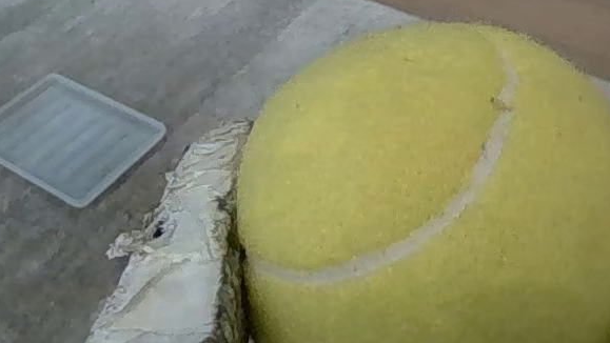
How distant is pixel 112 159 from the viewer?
1.046m

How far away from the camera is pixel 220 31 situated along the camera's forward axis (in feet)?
4.095

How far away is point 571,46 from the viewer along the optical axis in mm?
1129

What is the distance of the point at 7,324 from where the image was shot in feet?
2.865

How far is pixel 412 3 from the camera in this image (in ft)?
4.124

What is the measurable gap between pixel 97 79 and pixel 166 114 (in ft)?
0.547

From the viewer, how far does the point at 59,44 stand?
1.263 metres

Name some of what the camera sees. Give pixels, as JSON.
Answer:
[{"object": "fuzzy yellow-green tennis ball", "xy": [438, 231]}]

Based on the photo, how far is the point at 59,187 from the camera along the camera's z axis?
1.017 metres

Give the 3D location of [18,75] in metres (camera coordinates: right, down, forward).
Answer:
(-0.493, -0.165, 1.216)

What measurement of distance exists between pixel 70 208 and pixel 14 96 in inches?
11.70

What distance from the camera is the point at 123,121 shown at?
109.8 cm

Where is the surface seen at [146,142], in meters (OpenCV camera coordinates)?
(-0.242, -0.043, 1.063)
